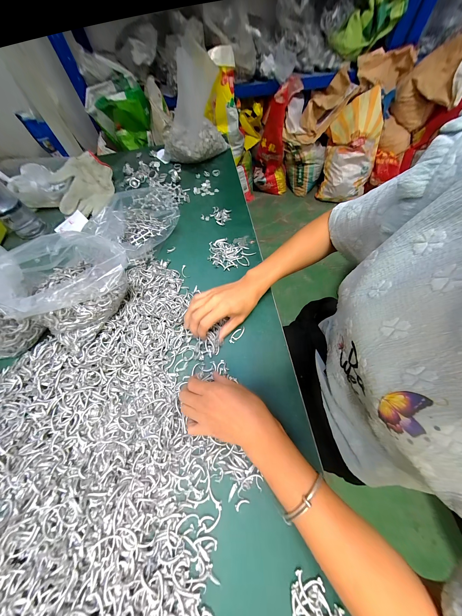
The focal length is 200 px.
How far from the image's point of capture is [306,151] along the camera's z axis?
1.44 meters

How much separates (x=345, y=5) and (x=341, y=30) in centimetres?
13.7

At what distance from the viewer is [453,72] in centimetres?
101.5

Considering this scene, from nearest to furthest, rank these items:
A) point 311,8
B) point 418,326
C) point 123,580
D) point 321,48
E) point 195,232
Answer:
1. point 418,326
2. point 123,580
3. point 195,232
4. point 311,8
5. point 321,48

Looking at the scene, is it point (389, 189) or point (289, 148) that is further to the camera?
point (289, 148)

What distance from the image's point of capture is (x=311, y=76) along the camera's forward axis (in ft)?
4.01

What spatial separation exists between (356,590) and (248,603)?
128 mm

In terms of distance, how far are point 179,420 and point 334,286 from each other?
1.20 metres

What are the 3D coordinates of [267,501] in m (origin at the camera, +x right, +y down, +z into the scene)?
(0.047, 0.247, 0.254)

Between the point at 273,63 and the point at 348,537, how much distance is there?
1.89m

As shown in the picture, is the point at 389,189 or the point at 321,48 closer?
the point at 389,189

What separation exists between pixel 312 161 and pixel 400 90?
1.777ft

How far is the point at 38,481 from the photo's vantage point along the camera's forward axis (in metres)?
0.26

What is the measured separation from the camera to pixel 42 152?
146.4cm

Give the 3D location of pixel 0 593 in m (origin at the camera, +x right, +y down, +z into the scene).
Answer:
(-0.257, 0.319, 0.222)

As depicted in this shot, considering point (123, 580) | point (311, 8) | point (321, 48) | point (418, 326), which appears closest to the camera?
point (418, 326)

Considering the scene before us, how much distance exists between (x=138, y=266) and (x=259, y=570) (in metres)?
0.49

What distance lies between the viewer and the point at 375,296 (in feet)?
0.74

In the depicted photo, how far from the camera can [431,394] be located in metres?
0.17

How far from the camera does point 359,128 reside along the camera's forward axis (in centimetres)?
126.8

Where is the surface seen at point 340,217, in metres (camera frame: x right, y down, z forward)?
(0.182, -0.151, 0.330)

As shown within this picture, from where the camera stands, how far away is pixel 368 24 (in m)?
1.20

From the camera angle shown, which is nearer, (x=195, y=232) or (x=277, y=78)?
(x=195, y=232)
